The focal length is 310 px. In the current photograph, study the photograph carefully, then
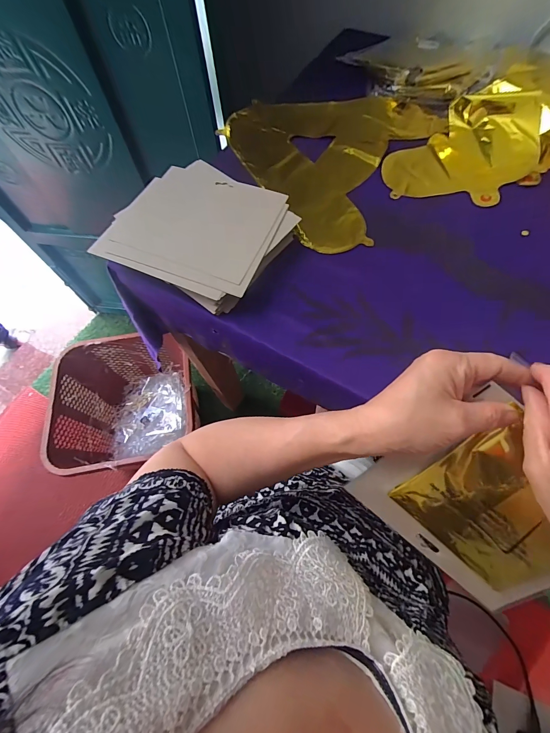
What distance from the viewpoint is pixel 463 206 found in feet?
1.580

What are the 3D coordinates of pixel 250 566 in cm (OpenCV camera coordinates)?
(-1.6, 13.6, 20.9)

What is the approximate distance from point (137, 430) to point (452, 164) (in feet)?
3.526

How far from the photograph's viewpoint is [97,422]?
3.410 feet

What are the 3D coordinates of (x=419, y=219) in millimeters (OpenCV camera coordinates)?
(229, -232, 490)

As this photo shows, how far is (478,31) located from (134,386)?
4.303 feet

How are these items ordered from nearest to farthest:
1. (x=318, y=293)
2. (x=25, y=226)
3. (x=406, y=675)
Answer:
(x=406, y=675)
(x=318, y=293)
(x=25, y=226)

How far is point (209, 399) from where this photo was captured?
51.24 inches

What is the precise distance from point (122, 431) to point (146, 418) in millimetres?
103

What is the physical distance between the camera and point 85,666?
13.9cm

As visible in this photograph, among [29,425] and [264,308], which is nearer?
[264,308]

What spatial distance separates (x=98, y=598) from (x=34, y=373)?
1.515 meters

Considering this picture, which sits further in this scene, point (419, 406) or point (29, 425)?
point (29, 425)

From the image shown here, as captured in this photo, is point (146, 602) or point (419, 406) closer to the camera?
point (146, 602)

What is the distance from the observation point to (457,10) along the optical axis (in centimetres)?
60.5

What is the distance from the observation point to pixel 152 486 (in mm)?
262

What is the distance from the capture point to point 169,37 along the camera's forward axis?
1.707 feet

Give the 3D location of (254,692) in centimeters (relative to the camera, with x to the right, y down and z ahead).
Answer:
(-1.1, 16.6, 15.7)

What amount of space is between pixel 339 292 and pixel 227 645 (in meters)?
0.448

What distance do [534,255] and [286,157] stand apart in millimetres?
416

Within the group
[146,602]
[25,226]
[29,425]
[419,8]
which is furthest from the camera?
[29,425]

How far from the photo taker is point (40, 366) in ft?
4.475

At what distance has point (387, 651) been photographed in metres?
0.216
